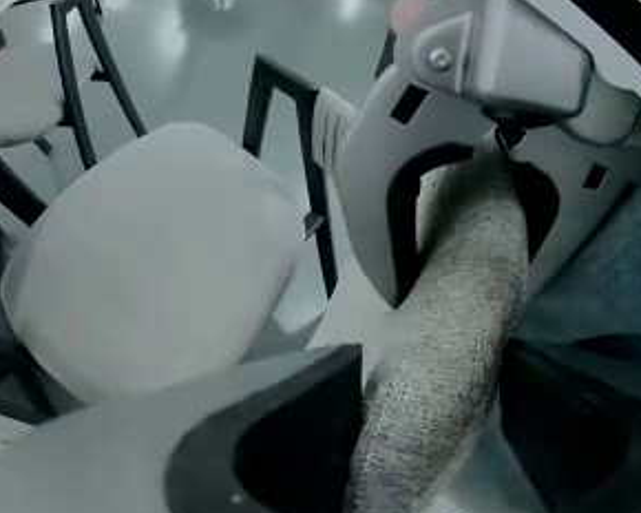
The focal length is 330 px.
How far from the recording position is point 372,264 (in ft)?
0.457

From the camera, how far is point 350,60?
1.539 meters

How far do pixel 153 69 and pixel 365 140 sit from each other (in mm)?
1661

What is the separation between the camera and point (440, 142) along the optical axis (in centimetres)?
10.3

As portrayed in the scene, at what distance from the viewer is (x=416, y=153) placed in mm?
108

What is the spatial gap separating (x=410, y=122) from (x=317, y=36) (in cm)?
187.2

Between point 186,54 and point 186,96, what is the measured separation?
299mm

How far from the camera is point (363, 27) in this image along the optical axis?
170.0 cm

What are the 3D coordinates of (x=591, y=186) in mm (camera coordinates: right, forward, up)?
(104, 100, 23)

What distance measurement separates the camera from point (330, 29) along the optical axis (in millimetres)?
1638

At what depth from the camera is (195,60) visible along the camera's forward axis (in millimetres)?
1413

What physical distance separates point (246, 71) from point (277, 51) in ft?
0.727

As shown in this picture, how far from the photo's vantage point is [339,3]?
1.793m

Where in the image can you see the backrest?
[434,354]

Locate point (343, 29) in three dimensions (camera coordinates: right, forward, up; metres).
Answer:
(0.067, 1.658, 1.285)
